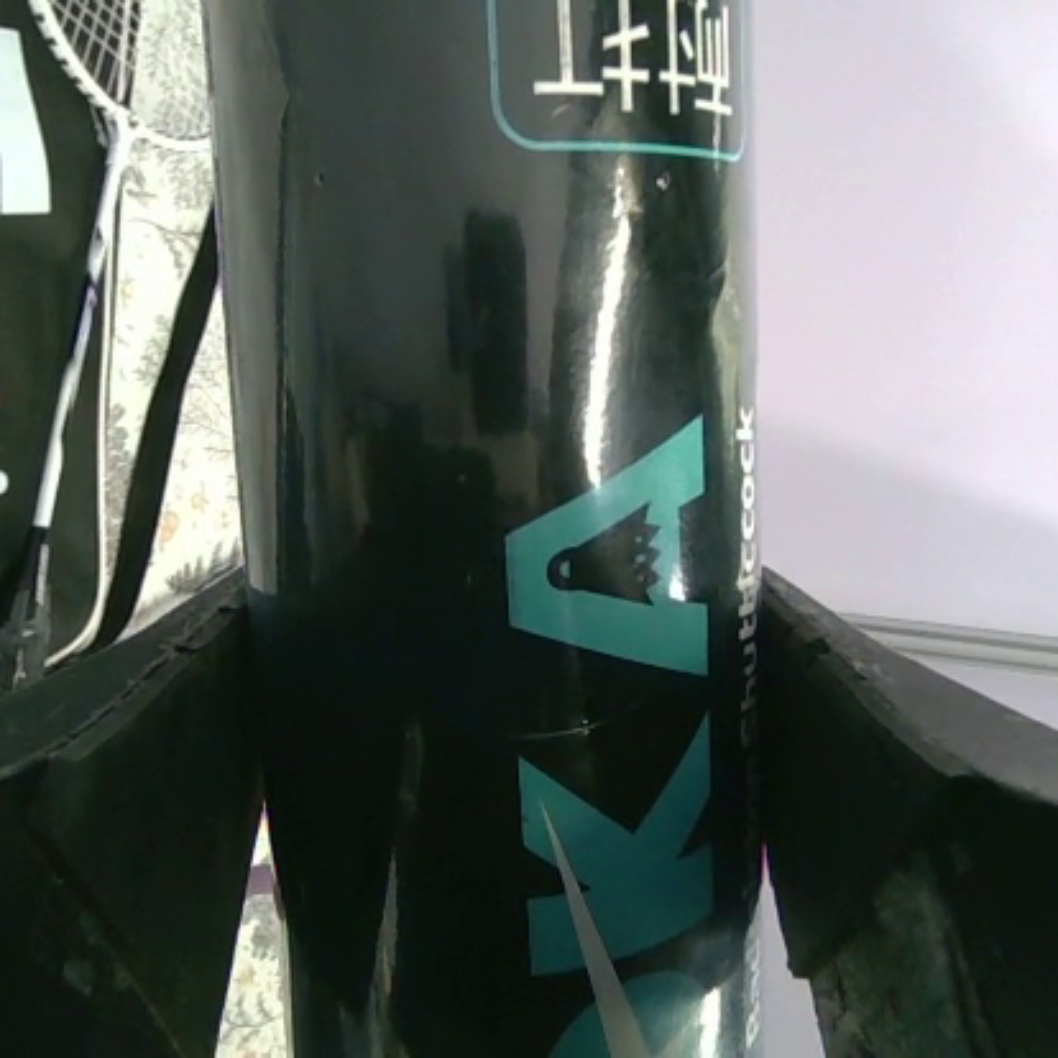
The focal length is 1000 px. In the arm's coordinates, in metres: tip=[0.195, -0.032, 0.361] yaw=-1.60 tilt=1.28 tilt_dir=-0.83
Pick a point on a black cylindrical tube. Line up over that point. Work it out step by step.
Black cylindrical tube: pixel (476, 34)
Spot straight below the gripper: left of the picture
Offset right in the picture ≈ -0.048 m (measured in the arm's xy plane; from this camera angle, the point appears right of the landing spot)
Offset up in the picture ≈ 0.065 m
Picture right, in the arm's axes = (cos(yaw), sin(yaw)) = (cos(-1.60), sin(-1.60)) = (-0.029, -1.000)
Picture up, in the arm's axes = (-sin(yaw), cos(yaw)) = (1.000, -0.029)
Move = offset right · picture right + offset up · picture up = -0.048 · (-0.029, -1.000) + 0.065 · (1.000, -0.029) = (0.066, 0.046) m
Target = tip + move = (0.195, -0.032) + (0.066, 0.046) = (0.261, 0.014) m
Length of the move = √(0.066² + 0.046²) = 0.080 m
Lined up before the move (within 0.02 m)? 0.080 ≥ 0.02, so no
